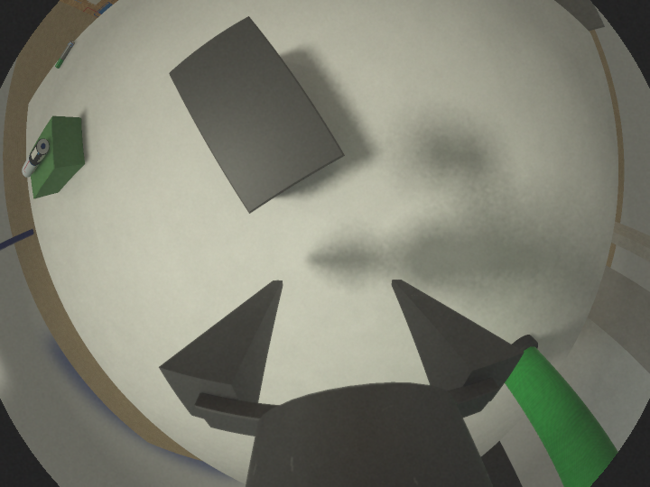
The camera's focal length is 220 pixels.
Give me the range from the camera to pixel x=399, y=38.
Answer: 4.5 in
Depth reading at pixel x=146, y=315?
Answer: 7.4 in
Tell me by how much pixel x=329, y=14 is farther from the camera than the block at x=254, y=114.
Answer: 0.9 in
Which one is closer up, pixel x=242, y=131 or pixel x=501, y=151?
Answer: Pixel x=242, y=131
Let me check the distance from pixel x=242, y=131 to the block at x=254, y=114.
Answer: 0.4 in
